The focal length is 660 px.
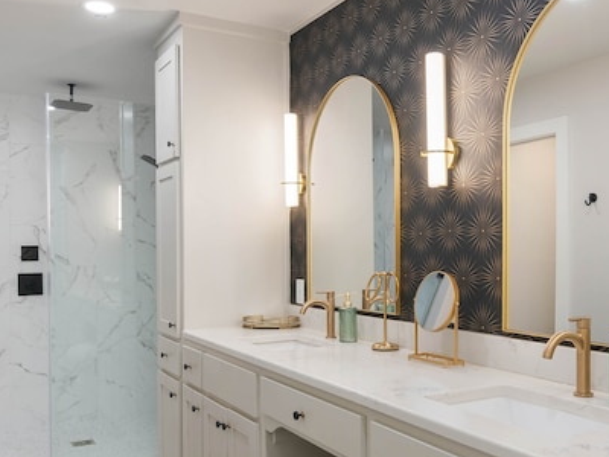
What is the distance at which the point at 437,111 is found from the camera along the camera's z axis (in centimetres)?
220

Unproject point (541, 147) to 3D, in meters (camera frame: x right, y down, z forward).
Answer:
(0.68, -0.23, 1.86)

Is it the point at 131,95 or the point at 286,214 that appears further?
the point at 131,95

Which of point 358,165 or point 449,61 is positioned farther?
point 358,165

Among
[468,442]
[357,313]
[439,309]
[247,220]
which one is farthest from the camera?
[247,220]

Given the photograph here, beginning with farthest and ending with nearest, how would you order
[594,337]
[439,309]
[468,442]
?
[439,309]
[594,337]
[468,442]

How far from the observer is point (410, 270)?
2.44m

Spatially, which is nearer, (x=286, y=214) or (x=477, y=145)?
(x=477, y=145)

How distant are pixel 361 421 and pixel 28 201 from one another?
3.48 meters

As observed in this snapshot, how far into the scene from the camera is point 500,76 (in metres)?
2.01

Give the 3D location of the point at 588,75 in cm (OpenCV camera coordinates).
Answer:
(76, -41, 174)

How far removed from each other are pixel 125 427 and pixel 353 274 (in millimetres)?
1955

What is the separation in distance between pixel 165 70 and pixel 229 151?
514 mm

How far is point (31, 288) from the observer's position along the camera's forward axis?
4.45 meters

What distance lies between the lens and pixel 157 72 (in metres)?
3.40

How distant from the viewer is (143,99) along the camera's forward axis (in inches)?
176

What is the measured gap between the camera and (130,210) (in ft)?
13.5

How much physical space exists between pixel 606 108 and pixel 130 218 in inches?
120

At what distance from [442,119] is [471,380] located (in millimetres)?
876

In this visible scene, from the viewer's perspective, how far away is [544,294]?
5.99 ft

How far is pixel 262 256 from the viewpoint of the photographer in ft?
10.7

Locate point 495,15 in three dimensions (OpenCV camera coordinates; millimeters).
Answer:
(594, -659, 2045)

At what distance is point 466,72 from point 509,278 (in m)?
0.70
